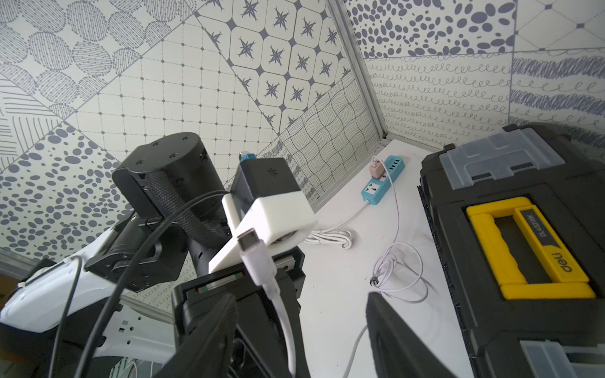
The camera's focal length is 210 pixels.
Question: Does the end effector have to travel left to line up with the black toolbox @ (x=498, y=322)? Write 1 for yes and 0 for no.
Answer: 0

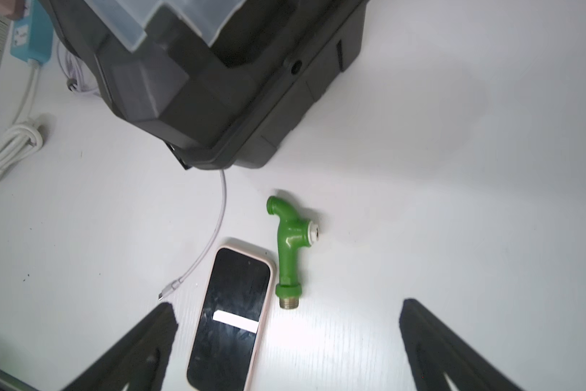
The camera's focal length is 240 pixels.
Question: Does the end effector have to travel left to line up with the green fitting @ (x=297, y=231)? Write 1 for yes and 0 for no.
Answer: 0

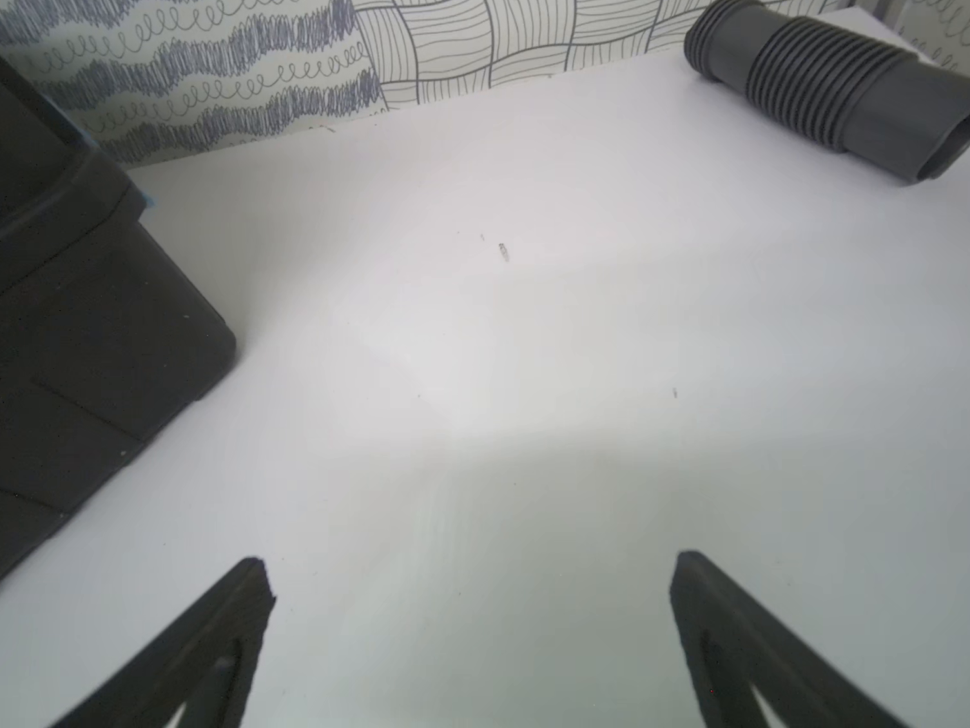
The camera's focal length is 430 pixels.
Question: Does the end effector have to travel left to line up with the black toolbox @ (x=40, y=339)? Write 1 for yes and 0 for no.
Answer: 1

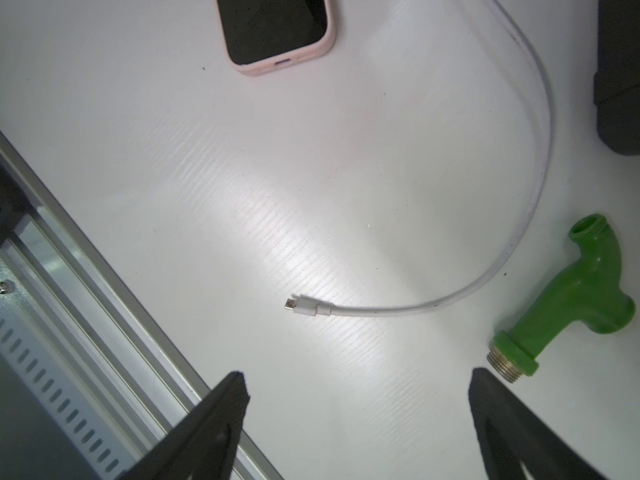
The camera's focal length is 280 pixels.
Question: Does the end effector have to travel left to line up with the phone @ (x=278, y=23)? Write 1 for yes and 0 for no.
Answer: 1

